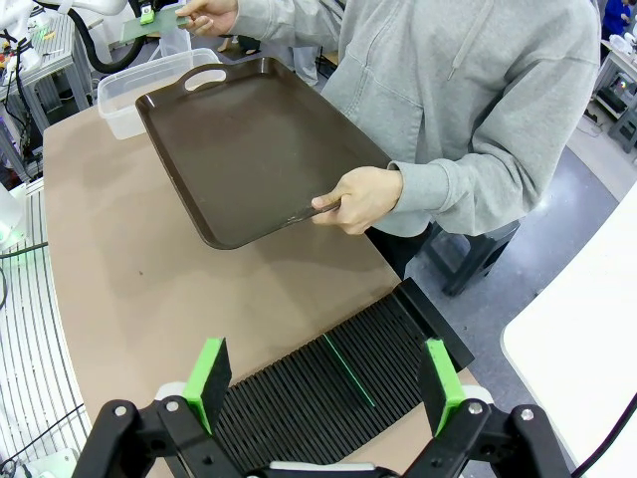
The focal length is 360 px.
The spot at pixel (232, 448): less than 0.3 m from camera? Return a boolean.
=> False
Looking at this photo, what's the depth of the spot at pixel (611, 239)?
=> It's roughly 765 mm from the lens.
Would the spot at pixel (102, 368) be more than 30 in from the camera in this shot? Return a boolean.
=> False
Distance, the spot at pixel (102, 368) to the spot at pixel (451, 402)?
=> Looks like 587 mm.
